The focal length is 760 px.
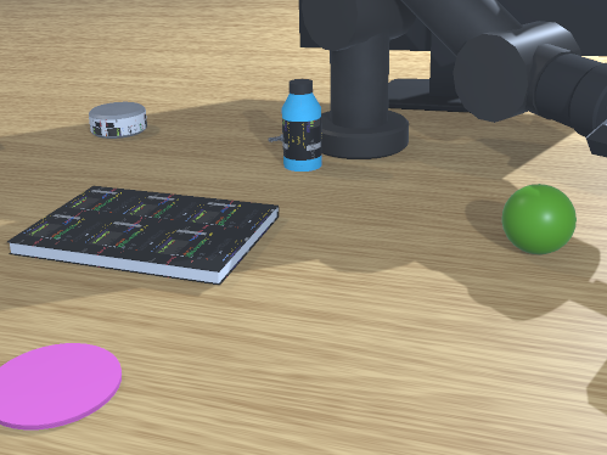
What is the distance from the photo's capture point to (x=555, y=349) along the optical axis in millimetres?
587

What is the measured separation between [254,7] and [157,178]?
1.455 metres

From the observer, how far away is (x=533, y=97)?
83.6cm

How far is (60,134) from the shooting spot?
1.129 metres

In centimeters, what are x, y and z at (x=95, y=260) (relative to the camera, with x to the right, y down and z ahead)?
(-20.1, 3.2, 72.6)

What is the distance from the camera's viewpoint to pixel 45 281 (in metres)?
0.702

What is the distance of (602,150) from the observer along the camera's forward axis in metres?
0.754

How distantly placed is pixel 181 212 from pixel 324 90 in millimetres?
588

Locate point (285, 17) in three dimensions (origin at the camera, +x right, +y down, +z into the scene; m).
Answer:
(-0.051, -0.584, 2.080)

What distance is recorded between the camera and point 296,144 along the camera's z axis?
0.940 metres

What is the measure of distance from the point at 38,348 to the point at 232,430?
0.187m

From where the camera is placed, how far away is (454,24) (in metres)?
0.882

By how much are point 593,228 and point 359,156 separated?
0.314 meters

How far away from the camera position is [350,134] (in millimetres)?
977
